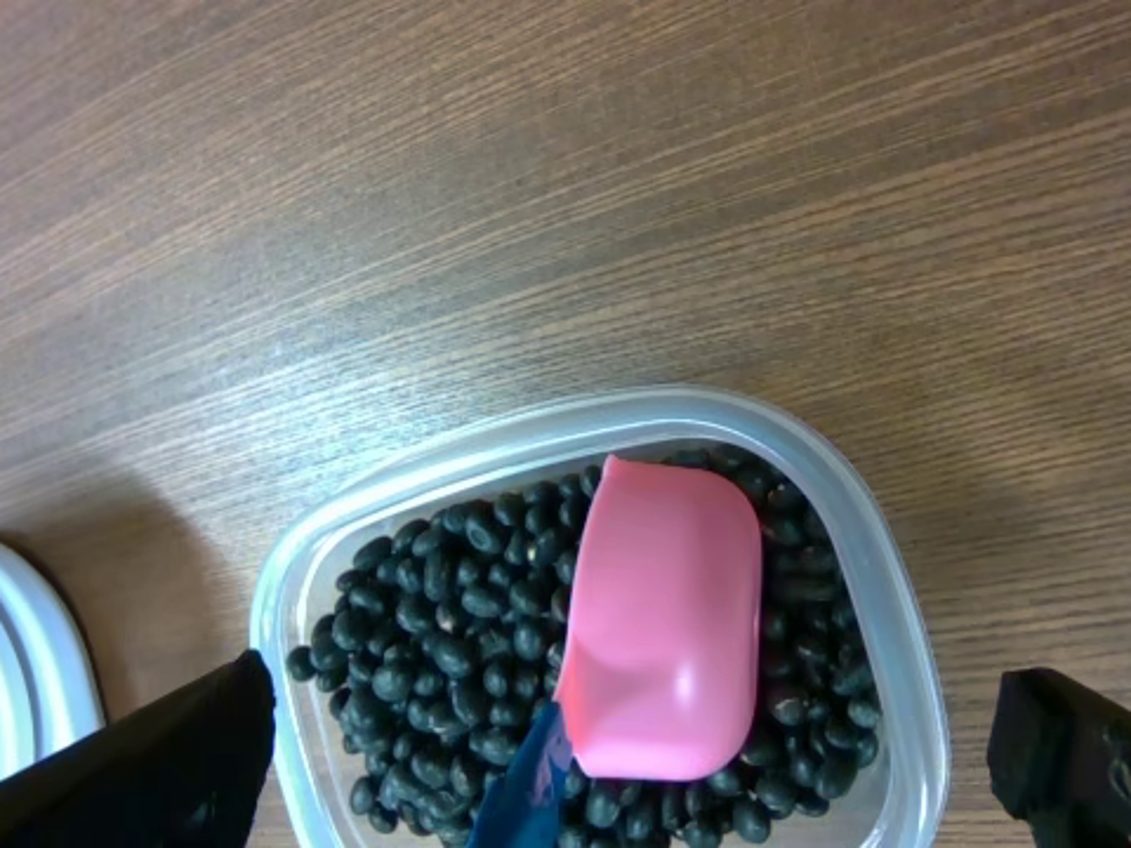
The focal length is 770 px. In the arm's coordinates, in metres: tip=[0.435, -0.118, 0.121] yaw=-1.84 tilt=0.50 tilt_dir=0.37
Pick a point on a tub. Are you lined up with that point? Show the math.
Tub: pixel (908, 648)
Spot straight below the gripper: (758, 568)
Error right in the image ≈ 0.031 m
Error up in the image ≈ -0.010 m
Image right, in the arm's axes = (cos(yaw), sin(yaw)) = (cos(-1.84), sin(-1.84)) = (-0.266, -0.964)
Image up, in the arm's axes = (-sin(yaw), cos(yaw)) = (0.964, -0.266)
Move = error right · image right + error up · image up = 0.031 · (-0.266, -0.964) + (-0.010) · (0.964, -0.266) = (-0.018, -0.027) m
Target = tip + move = (0.435, -0.118) + (-0.018, -0.027) = (0.417, -0.145) m
Length of the move = √((-0.018)² + (-0.027)²) = 0.032 m
Lined up (within 0.02 m)? 0.032 ≥ 0.02, so no
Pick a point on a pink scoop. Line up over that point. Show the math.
Pink scoop: pixel (658, 615)
Spot straight below the gripper: (758, 568)
Error right in the image ≈ -0.018 m
Error up in the image ≈ -0.007 m
Image right, in the arm's axes = (cos(yaw), sin(yaw)) = (cos(-1.84), sin(-1.84)) = (-0.266, -0.964)
Image up, in the arm's axes = (-sin(yaw), cos(yaw)) = (0.964, -0.266)
Move = error right · image right + error up · image up = -0.018 · (-0.266, -0.964) + (-0.007) · (0.964, -0.266) = (-0.002, 0.019) m
Target = tip + move = (0.435, -0.118) + (-0.002, 0.019) = (0.433, -0.099) m
Length of the move = √((-0.002)² + 0.019²) = 0.019 m
Lined up to begin with (within 0.02 m)? 0.019 < 0.02, so yes
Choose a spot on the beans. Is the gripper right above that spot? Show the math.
Beans: pixel (406, 632)
Spot straight below the gripper: (758, 568)
Error right in the image ≈ -0.091 m
Error up in the image ≈ -0.023 m
Image right, in the arm's axes = (cos(yaw), sin(yaw)) = (cos(-1.84), sin(-1.84)) = (-0.266, -0.964)
Image up, in the arm's axes = (-sin(yaw), cos(yaw)) = (0.964, -0.266)
Move = error right · image right + error up · image up = -0.091 · (-0.266, -0.964) + (-0.023) · (0.964, -0.266) = (0.002, 0.094) m
Target = tip + move = (0.435, -0.118) + (0.002, 0.094) = (0.437, -0.024) m
Length of the move = √(0.002² + 0.094²) = 0.094 m
Lined up (within 0.02 m)? 0.094 ≥ 0.02, so no
